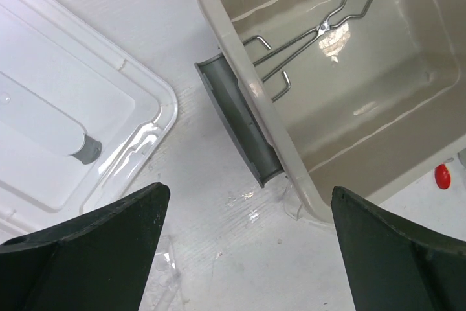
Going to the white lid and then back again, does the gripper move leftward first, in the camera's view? Yes
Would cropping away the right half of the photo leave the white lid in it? Yes
